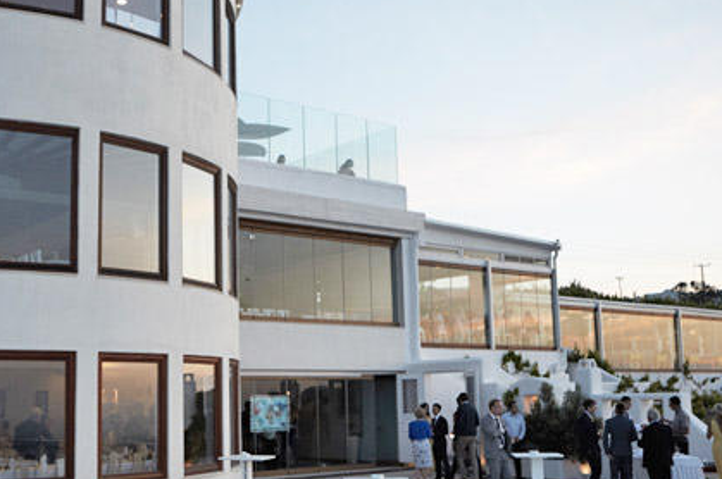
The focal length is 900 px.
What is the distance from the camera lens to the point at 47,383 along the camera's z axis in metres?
11.9

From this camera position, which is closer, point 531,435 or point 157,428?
point 157,428

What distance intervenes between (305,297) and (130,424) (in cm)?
891

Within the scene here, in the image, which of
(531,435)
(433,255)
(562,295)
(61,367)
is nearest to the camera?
(61,367)

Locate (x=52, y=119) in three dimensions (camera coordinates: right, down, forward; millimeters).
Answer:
(-4370, -1701, 12368)

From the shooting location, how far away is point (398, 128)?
24.9 metres

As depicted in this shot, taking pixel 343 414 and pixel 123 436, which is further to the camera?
pixel 343 414

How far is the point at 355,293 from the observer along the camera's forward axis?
22.8m

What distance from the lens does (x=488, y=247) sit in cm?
2850

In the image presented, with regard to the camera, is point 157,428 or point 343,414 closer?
point 157,428

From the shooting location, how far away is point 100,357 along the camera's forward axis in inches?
487

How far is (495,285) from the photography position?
1112 inches

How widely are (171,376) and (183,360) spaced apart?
0.35 m

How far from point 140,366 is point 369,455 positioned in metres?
11.1

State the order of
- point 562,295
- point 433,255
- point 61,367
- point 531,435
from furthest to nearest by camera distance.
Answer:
1. point 562,295
2. point 433,255
3. point 531,435
4. point 61,367

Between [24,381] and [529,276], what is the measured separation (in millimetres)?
20787

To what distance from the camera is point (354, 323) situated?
22469 millimetres

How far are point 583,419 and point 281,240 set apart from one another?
833 cm

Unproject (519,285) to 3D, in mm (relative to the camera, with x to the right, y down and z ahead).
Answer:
(4982, 1460, 29432)

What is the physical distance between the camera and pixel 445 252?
26664 mm

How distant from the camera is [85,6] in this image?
12972 mm

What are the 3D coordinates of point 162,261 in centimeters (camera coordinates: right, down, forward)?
(-303, 33, 1352)

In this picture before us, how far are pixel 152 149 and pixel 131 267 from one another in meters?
1.88
